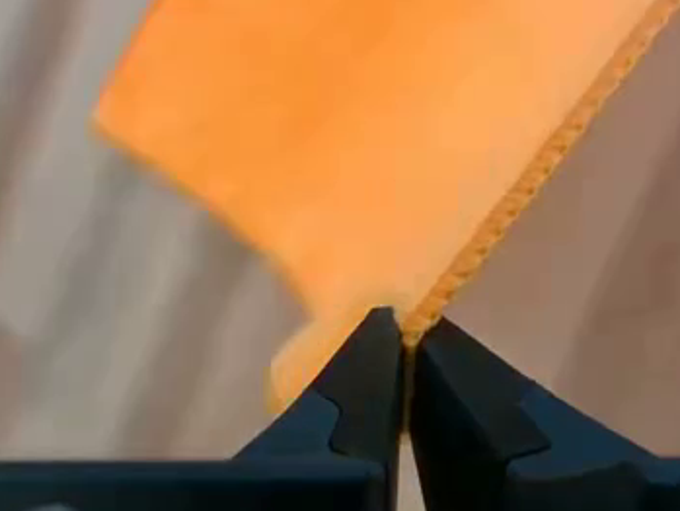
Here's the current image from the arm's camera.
Which is nearer to the camera, would you say: the point at column 277, row 469 or the point at column 669, row 41?
point at column 277, row 469
Of the point at column 59, row 39 and the point at column 626, row 307, which is a longer way from the camera?
point at column 59, row 39
How far away does the point at column 18, row 274 sit from the point where this was shot (metres)? Just the number.
0.309
distance camera the point at column 544, row 211
Give it in metres. Just the number.
0.246
Where along the depth axis is the point at column 36, row 34, counting from the camera (metres)? Just the number.
0.303
